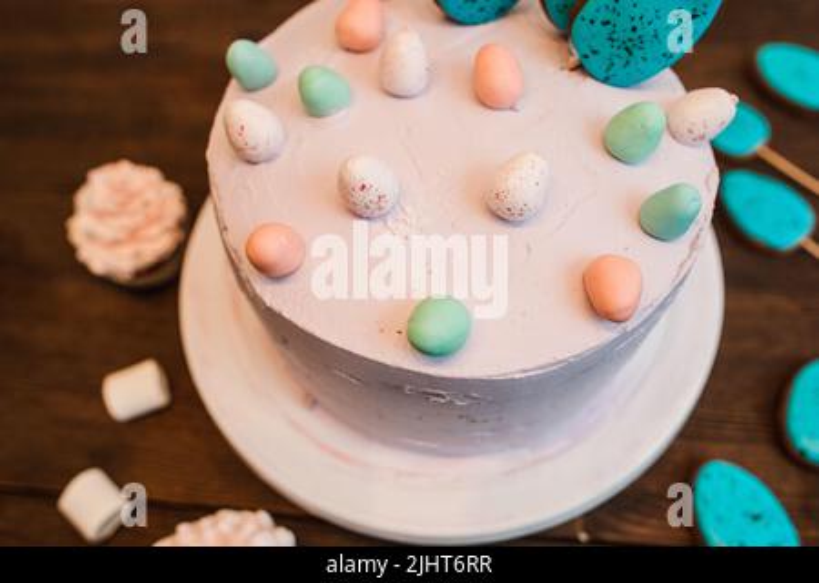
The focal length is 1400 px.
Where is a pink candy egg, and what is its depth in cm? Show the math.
Position in the image: (614, 286)
Edges: (605, 255), (623, 321)
Apparent size = sqrt((623 - 605)**2 + (321 - 255)**2) = 68 px
Real size ~ 2.9 cm
Distance from the camera = focal length * real size / apparent size = 1400 * 2.9 / 68 = 59.7 cm
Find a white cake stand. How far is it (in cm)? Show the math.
Position in the image: (428, 480)
Edges: (202, 399), (668, 439)
Apparent size = sqrt((668 - 202)**2 + (439 - 399)**2) = 468 px
Real size ~ 23.3 cm
Distance from the camera = focal length * real size / apparent size = 1400 * 23.3 / 468 = 69.7 cm
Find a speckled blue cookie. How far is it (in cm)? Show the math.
Position in the image: (739, 509)
Edges: (696, 480), (798, 545)
Apparent size = sqrt((798 - 696)**2 + (545 - 480)**2) = 121 px
Real size ~ 6.1 cm
Distance from the camera = focal length * real size / apparent size = 1400 * 6.1 / 121 = 70.6 cm
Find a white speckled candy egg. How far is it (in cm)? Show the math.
Position in the image: (519, 188)
Edges: (501, 217), (539, 157)
Apparent size = sqrt((539 - 501)**2 + (217 - 157)**2) = 71 px
Real size ~ 3.1 cm
Distance from the camera = focal length * real size / apparent size = 1400 * 3.1 / 71 = 61.1 cm
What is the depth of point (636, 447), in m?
0.694
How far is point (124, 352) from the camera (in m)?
0.764
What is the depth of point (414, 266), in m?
0.614
